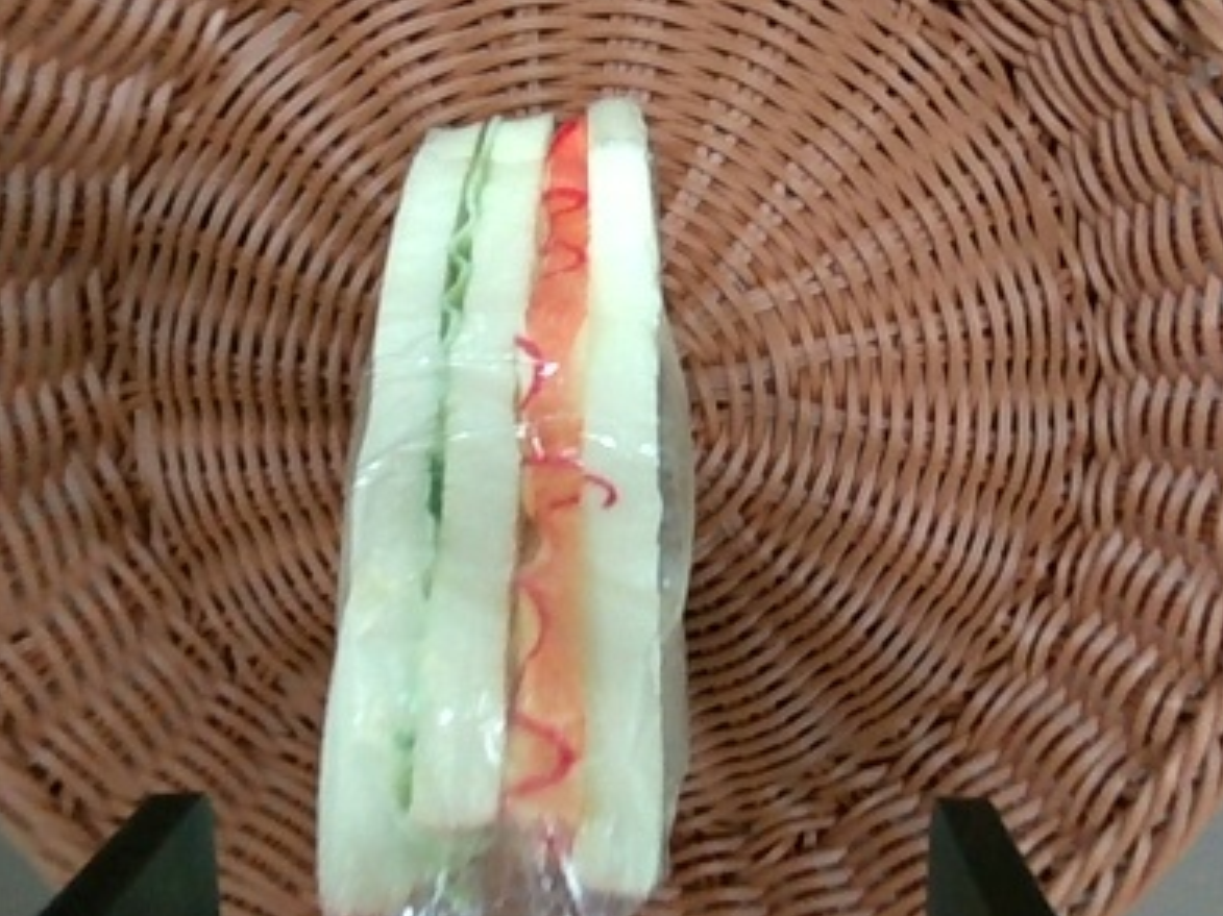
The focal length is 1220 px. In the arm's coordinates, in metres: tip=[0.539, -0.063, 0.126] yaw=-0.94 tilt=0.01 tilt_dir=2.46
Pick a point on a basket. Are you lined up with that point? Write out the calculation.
Basket: pixel (1021, 273)
Going straight down, the gripper lands at: (584, 798)
Error right in the image ≈ 0.088 m
Error up in the image ≈ 0.067 m
Image right, in the arm's axes = (cos(yaw), sin(yaw)) = (cos(-0.94), sin(-0.94)) = (0.590, -0.808)
Image up, in the arm's axes = (-sin(yaw), cos(yaw)) = (0.808, 0.590)
Move = error right × image right + error up × image up = 0.088 × (0.590, -0.808) + 0.067 × (0.808, 0.590) = (0.106, -0.032) m
New position = tip + move = (0.539, -0.063) + (0.106, -0.032) = (0.645, -0.095) m
Distance to move = √(0.106² + (-0.032)²) = 0.111 m
Lined up (within 0.02 m)? 0.111 ≥ 0.02, so no
